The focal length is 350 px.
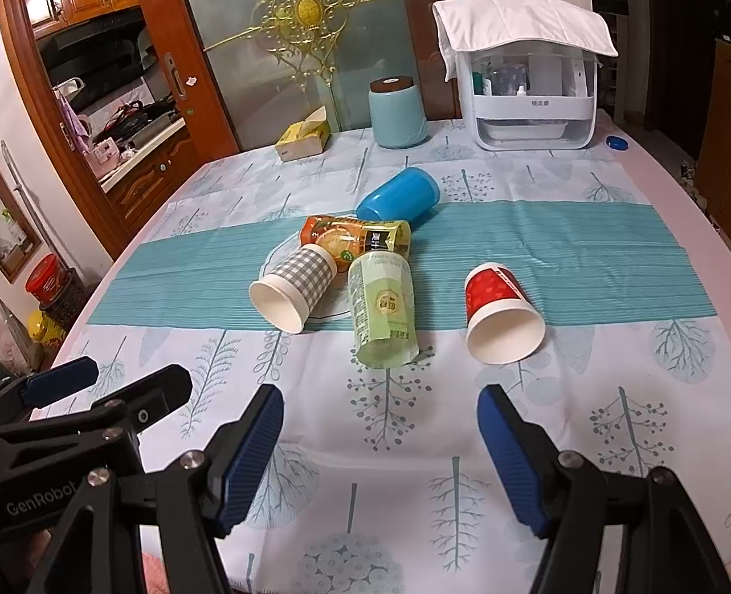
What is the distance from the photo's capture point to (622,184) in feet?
1.47

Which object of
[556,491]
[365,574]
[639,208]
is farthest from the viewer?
[639,208]

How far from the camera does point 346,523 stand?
236mm

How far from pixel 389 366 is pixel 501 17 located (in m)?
0.55

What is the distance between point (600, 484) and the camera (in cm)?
6.2

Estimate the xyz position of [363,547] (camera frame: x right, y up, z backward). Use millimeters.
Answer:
(-4, -194, -220)

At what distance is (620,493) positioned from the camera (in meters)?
0.06

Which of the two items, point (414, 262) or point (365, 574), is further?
point (414, 262)

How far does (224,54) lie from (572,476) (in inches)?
39.76

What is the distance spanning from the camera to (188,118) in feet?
2.73

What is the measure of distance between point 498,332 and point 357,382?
141 millimetres

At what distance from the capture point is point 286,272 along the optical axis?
35.8 cm

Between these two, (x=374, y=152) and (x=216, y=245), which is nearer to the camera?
(x=216, y=245)

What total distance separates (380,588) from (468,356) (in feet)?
0.73

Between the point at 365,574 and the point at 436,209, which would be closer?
the point at 365,574

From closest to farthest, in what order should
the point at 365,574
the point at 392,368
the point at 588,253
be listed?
the point at 365,574, the point at 392,368, the point at 588,253

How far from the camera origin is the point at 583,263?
0.36 meters

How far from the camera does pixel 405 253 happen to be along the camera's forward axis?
0.41 metres

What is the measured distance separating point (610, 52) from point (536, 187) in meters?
0.30

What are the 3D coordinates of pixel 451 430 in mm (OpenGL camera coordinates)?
(72, -113, -273)

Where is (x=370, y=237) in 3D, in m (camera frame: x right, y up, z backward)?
(0.005, 0.065, -0.383)

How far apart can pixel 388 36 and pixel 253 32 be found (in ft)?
1.10

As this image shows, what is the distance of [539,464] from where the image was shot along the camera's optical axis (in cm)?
7.3
